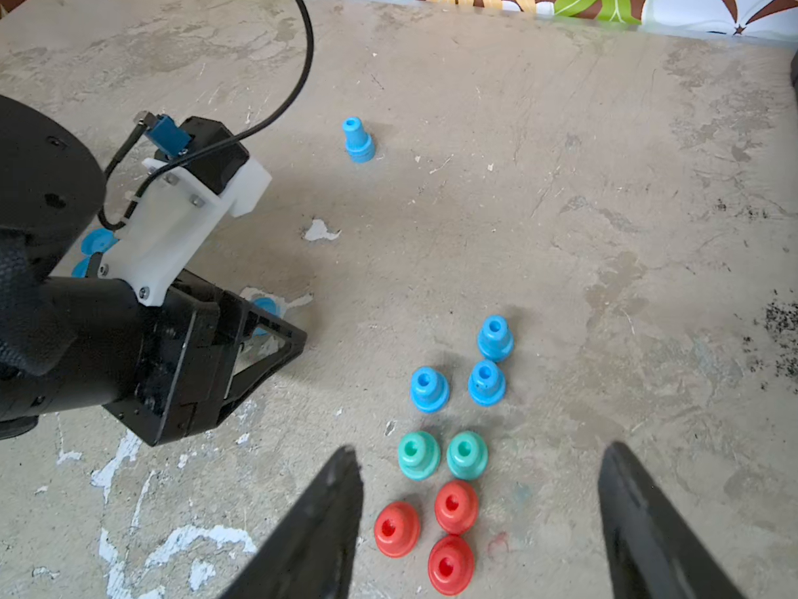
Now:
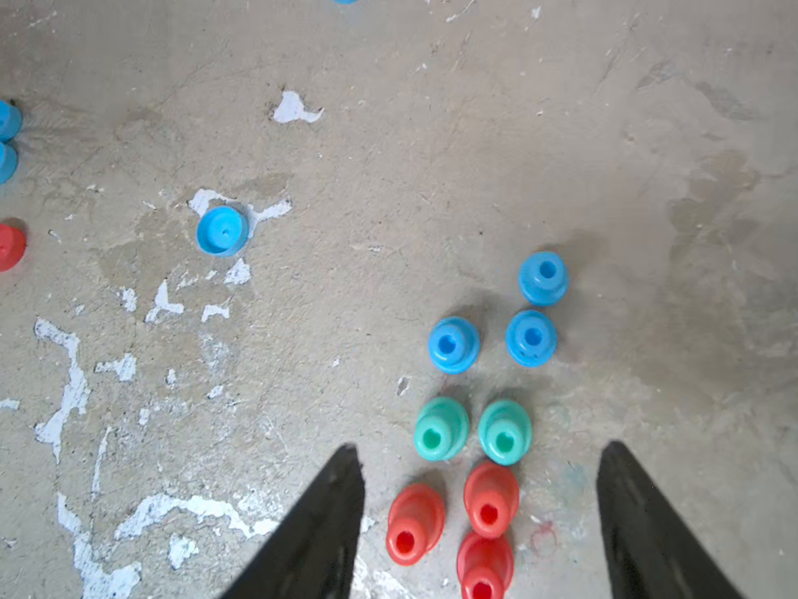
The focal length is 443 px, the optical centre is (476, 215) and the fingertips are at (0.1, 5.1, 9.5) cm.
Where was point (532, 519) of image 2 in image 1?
[489, 531]
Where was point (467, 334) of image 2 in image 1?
[438, 379]
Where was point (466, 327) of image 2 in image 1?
[438, 375]
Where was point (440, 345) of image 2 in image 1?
[418, 382]
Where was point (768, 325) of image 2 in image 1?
[660, 372]
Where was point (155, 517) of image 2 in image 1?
[181, 545]
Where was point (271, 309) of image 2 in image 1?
[291, 373]
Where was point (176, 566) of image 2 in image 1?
[194, 588]
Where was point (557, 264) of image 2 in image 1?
[502, 322]
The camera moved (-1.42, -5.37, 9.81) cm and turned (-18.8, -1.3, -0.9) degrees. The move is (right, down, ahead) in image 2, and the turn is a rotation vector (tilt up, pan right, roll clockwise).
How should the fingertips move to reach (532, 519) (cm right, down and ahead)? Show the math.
In image 1: (489, 531)
Lens distortion: small
Without the rotation = (489, 531) rotated by (18.8, 1.3, 0.9) degrees = (493, 348)
Parallax in y = 348 − 519 = -171 px
Pixels from centre = 348 − 215 = 133 px
Depth = (focal length × move down − pixels from centre × move ahead) ÷ parallax = (443 × (-5.37) − 133 × 9.81) ÷ (-171) = (-2378.91 − 1304.73) ÷ (-171) = -3683.64 ÷ (-171) = 21.5 cm
Right of the camera ≈ 2.7 cm
Down from the camera ≈ 13.8 cm
From the fingertips = (right, down, depth) − fingertips = (2.7, 13.8, 21.5) − (0.1, 5.1, 9.5) = (2.6, 8.7, 12.0) cm
Between the fingers? no
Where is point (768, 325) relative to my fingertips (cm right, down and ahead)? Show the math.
In image 1: (660, 372)
Lens distortion: small
Without the rotation = (660, 372) rotated by (18.8, 1.3, 0.9) degrees = (659, 224)
Parallax in x = 659 − 768 = -109 px
Pixels from centre = 659 − 476 = 183 px
Depth = (focal length × move right − pixels from centre × move ahead) ÷ parallax = (443 × (-1.42) − 183 × 9.81) ÷ (-109) = (-629.06 − 1795.23) ÷ (-109) = -2424.29 ÷ (-109) = 22.2 cm
Right of the camera ≈ 14.6 cm
Down from the camera ≈ 5.2 cm
From the fingertips = (right, down, depth) − fingertips = (14.6, 5.2, 22.2) − (0.1, 5.1, 9.5) = (14.5, 0.1, 12.7) cm
Between the fingers? no
